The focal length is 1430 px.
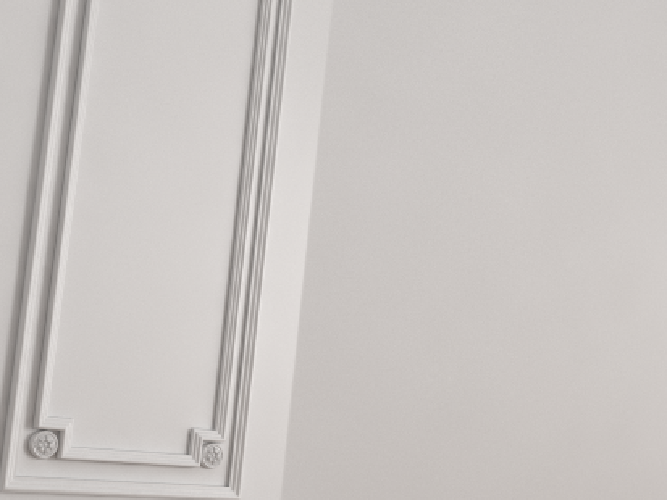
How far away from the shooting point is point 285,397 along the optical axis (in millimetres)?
3515

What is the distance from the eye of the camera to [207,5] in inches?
135

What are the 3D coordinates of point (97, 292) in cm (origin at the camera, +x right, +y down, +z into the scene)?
(-51, 10, 323)

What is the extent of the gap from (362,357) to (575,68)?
102 cm

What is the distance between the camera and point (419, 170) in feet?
12.1

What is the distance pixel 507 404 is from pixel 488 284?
1.05 feet

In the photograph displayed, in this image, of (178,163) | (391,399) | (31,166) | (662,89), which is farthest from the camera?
(662,89)

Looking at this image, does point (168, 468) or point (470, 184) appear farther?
point (470, 184)

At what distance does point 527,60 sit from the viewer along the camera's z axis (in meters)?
3.84

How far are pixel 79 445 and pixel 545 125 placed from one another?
1510 millimetres

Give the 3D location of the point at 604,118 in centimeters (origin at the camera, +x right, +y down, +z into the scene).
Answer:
(75, -37, 392)

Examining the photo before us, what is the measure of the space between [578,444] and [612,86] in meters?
1.00

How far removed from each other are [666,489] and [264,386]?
3.99 feet

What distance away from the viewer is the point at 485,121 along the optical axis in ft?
12.4

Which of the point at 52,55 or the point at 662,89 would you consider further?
the point at 662,89

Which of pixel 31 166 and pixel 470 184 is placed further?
pixel 470 184

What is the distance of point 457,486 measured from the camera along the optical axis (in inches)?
144

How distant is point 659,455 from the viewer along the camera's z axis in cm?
390

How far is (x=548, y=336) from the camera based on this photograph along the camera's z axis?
12.5ft

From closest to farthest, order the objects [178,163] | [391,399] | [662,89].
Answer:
1. [178,163]
2. [391,399]
3. [662,89]

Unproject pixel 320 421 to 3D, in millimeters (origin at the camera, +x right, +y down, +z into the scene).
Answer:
(-30, 425, 3548)

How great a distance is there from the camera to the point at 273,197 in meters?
3.52

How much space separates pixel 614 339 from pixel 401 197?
736 millimetres
